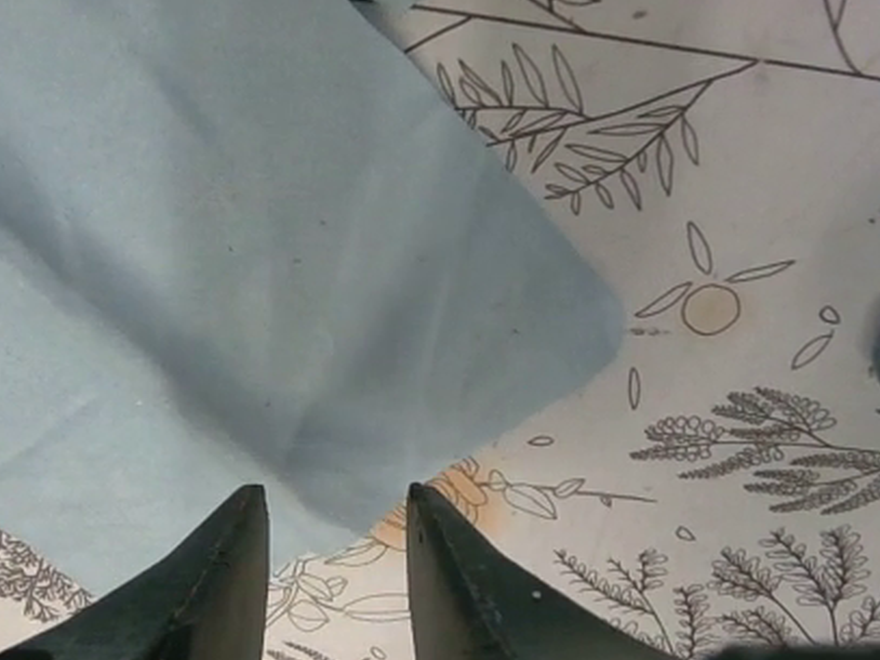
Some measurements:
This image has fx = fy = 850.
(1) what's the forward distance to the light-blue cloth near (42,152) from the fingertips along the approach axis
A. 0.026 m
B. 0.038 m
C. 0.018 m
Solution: B. 0.038 m
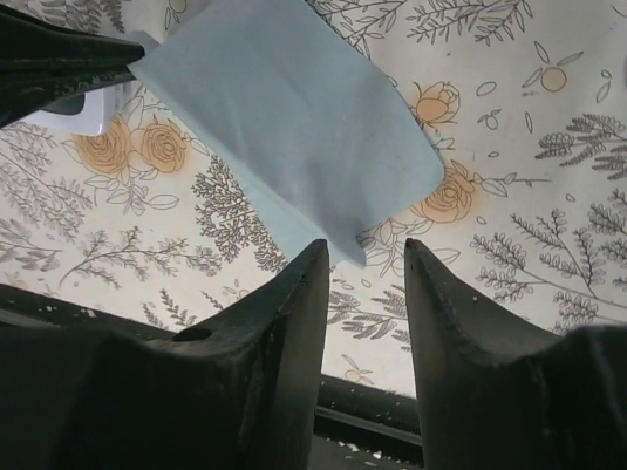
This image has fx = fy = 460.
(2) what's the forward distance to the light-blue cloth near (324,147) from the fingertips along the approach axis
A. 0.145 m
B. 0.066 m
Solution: B. 0.066 m
